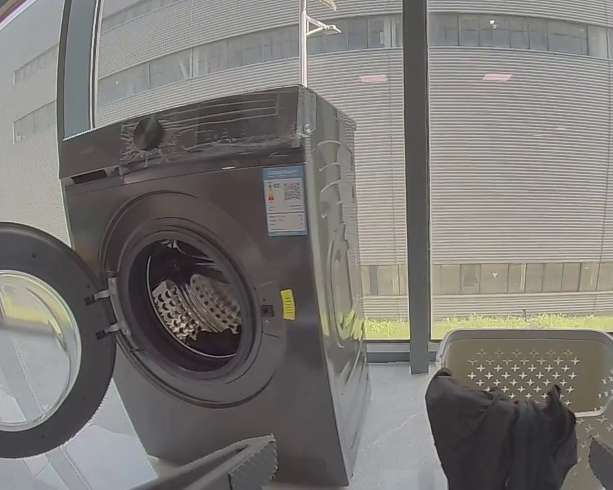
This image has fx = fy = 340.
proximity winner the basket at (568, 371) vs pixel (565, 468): Pixel (565, 468)
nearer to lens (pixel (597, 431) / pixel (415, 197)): Pixel (597, 431)
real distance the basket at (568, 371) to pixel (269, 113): 788 mm
